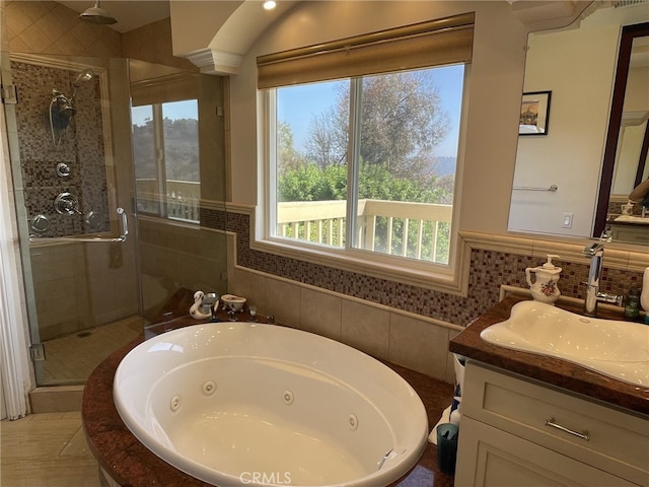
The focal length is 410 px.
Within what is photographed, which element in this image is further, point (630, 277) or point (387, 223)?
point (387, 223)

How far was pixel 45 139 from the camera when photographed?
285 cm

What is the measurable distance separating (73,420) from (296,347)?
1.48 meters

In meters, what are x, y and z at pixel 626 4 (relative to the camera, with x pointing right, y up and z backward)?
(1.07, 0.85, -1.45)

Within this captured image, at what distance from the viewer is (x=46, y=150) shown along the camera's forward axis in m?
2.86

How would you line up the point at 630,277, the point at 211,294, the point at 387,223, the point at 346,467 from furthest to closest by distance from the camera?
the point at 211,294
the point at 387,223
the point at 346,467
the point at 630,277

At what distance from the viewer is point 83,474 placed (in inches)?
83.0

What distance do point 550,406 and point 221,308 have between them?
2.21 metres

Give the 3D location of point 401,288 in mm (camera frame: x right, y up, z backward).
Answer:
(402, -237, -2150)

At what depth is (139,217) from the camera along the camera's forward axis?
2.96 meters

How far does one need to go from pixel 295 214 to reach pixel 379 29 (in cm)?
124

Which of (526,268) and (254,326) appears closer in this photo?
(526,268)

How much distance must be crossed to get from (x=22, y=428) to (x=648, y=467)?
3.02 metres

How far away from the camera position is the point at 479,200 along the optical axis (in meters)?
1.85

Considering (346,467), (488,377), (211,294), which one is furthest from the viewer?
(211,294)

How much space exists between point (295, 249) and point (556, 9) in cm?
176

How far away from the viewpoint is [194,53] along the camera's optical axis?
257 cm

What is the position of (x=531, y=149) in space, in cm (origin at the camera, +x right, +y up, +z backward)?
(85, 38, -168)

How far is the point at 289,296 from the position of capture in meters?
2.68

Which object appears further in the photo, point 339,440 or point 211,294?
point 211,294

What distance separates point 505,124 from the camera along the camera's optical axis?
1735 millimetres

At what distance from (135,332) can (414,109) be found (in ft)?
8.13

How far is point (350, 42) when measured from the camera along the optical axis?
7.02 ft
